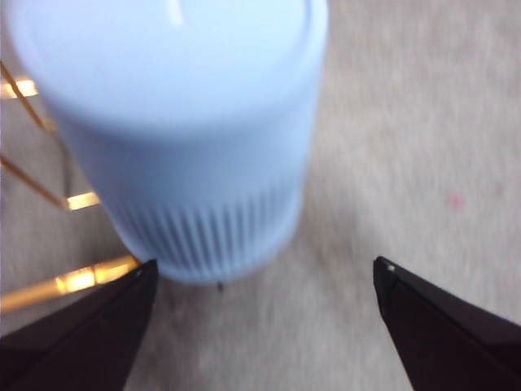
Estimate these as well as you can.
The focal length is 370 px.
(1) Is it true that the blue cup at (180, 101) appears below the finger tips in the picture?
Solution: no
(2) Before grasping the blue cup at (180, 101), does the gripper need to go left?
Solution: yes
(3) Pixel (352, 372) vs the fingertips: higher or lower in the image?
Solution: lower
